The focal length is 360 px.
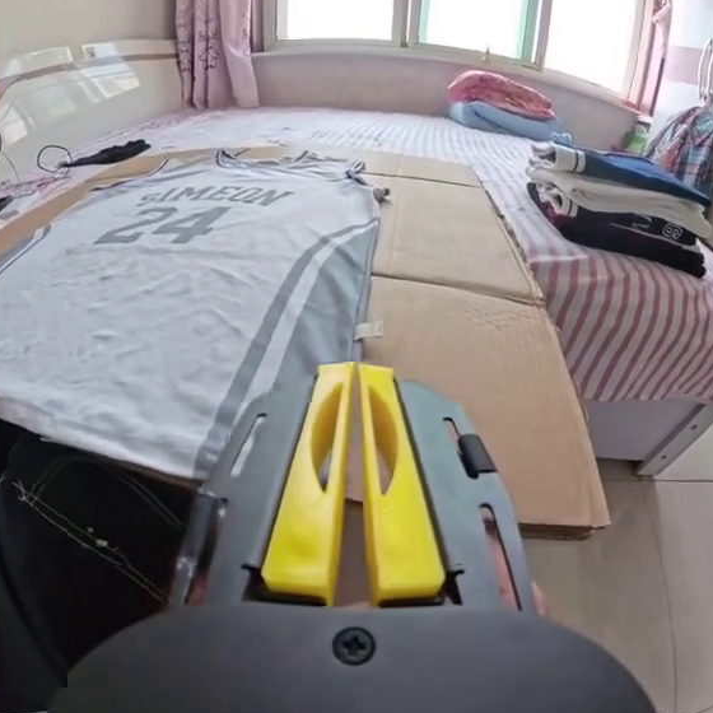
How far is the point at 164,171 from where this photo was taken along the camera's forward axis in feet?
3.151

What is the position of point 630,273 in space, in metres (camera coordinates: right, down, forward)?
(0.618, -0.193, 0.657)

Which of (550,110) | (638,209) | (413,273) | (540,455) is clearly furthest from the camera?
(550,110)

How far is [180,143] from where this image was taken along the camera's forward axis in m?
1.538

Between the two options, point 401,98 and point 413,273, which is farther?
point 401,98

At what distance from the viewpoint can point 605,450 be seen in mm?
1019

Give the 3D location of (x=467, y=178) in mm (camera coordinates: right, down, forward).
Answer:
(337, -540, 982)

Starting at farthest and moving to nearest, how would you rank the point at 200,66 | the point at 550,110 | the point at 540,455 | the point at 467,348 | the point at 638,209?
the point at 200,66, the point at 550,110, the point at 638,209, the point at 467,348, the point at 540,455

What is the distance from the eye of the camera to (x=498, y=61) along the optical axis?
7.478ft

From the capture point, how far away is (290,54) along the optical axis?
7.677 feet

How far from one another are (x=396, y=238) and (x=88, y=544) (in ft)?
2.016

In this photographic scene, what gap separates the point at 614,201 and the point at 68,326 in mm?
1059

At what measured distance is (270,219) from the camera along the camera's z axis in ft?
2.067

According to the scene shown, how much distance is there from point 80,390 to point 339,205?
1.886 ft

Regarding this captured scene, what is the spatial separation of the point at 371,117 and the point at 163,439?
8.308 ft

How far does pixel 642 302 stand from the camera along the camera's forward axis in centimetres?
64.6

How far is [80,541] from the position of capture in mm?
266

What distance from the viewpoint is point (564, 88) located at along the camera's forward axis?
2206mm

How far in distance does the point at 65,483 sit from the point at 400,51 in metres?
3.309

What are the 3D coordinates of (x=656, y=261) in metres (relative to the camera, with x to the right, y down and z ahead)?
(0.761, -0.248, 0.703)

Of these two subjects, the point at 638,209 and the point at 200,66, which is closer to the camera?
the point at 638,209

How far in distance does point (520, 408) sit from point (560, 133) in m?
2.976

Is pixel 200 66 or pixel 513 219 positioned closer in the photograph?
pixel 513 219
